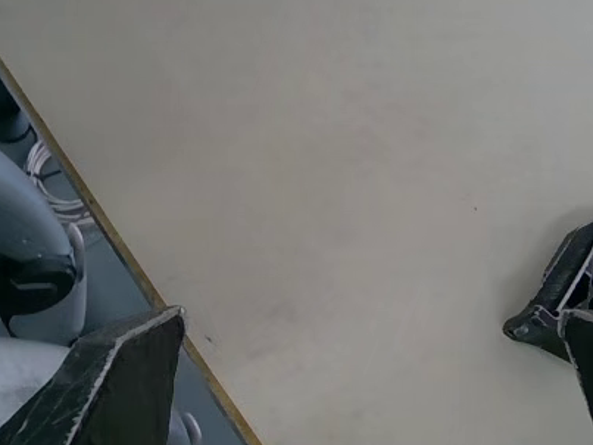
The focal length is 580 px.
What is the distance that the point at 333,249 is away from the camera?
19.9cm

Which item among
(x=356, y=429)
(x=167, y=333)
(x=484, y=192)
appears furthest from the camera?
(x=484, y=192)

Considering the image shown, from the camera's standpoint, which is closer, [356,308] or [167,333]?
[167,333]

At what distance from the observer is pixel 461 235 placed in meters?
0.21

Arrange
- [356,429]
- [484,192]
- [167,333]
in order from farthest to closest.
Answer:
[484,192] > [356,429] > [167,333]

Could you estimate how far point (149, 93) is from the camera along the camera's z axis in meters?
0.22

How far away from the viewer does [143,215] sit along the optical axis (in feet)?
0.66

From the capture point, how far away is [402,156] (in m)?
0.22

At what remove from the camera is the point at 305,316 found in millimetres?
186

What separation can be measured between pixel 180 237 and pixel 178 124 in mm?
46

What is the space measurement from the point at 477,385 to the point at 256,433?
0.07m

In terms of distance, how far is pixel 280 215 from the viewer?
0.20 m

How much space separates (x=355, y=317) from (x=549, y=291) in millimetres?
69

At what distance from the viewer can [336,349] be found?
181mm

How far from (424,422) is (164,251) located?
100 mm

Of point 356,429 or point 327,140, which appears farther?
point 327,140

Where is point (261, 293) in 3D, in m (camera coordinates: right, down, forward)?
(-0.011, 0.024, 0.189)

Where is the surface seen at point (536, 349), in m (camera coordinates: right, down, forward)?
(0.081, 0.043, 0.185)

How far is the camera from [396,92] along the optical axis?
9.33 inches

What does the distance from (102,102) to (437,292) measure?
140 mm

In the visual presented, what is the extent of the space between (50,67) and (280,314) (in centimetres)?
13.0

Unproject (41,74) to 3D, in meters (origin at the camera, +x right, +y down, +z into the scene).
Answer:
(-0.094, -0.054, 0.224)
